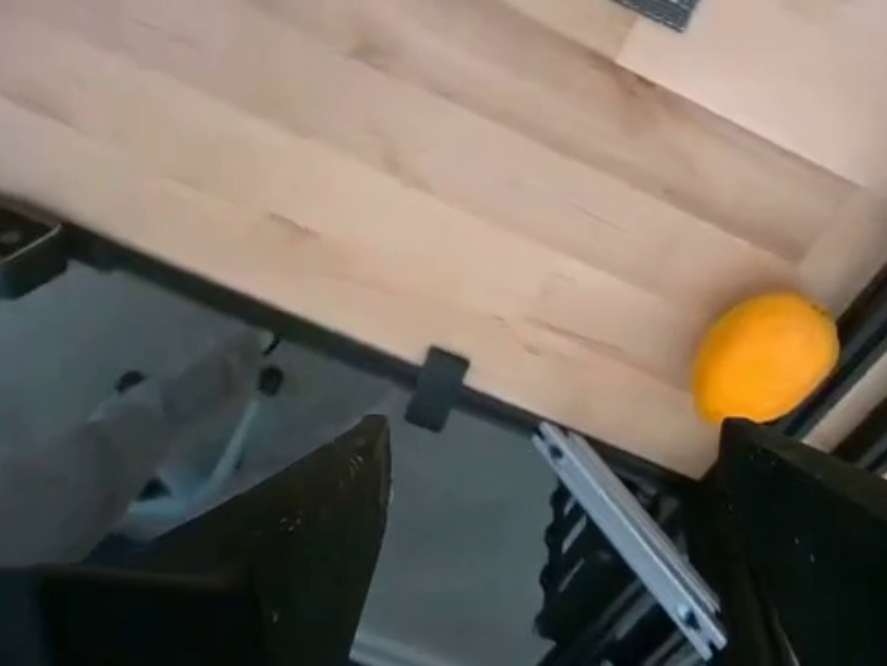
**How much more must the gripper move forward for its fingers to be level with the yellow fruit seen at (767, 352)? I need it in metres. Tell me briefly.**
Still 0.167 meters.

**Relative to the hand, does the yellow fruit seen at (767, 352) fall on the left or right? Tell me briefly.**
From what I can see, right.

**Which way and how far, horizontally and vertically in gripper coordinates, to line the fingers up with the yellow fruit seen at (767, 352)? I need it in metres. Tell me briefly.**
Move 0.113 meters right and 0.049 meters down.

